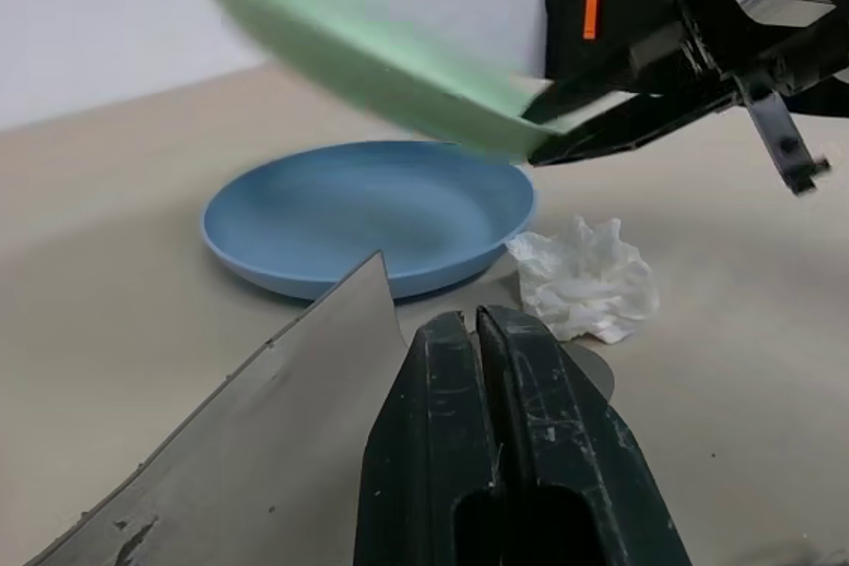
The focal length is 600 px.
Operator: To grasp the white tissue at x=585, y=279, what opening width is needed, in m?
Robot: 0.050
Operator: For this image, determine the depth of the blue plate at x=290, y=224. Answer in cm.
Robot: 34.4
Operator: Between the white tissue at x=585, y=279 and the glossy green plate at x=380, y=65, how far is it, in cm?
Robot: 11.5
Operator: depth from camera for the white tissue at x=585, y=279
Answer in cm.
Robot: 23.8
